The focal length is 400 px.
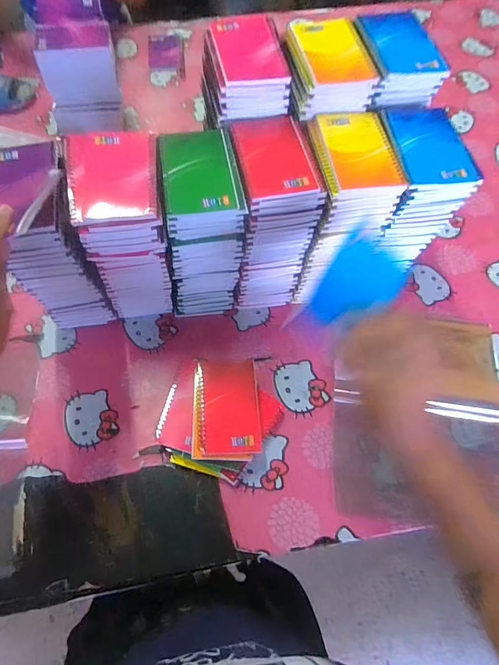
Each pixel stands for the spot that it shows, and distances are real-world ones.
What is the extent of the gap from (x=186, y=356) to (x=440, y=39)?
1.099 m

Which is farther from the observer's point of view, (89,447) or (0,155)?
(89,447)

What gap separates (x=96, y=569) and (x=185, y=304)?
1.267 ft

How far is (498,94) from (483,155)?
0.229 metres

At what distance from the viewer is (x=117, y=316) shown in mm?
627

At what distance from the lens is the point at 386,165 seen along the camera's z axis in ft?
1.638

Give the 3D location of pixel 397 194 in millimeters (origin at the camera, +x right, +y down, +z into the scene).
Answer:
(173, -167, 498)

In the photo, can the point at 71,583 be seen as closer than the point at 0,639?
Yes

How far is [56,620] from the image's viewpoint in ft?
3.798

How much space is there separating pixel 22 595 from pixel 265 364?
444 millimetres

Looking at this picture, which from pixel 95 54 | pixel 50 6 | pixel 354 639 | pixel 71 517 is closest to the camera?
pixel 71 517

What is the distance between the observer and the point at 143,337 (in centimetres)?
63.0

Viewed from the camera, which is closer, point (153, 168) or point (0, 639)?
point (153, 168)

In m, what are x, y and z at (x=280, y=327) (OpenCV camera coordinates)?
(0.047, -0.010, 0.665)

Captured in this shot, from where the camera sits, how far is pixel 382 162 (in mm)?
501

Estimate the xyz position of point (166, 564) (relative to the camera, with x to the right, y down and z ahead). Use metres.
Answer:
(-0.112, 0.302, 0.513)

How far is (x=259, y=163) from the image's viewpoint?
47.8cm

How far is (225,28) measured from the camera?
0.531m

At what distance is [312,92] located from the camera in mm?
498

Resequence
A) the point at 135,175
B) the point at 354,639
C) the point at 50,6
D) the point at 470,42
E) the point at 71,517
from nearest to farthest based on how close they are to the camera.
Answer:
the point at 135,175, the point at 71,517, the point at 50,6, the point at 470,42, the point at 354,639

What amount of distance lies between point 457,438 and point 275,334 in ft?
1.004

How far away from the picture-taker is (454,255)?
77.0 centimetres

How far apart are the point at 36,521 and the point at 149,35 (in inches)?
44.12
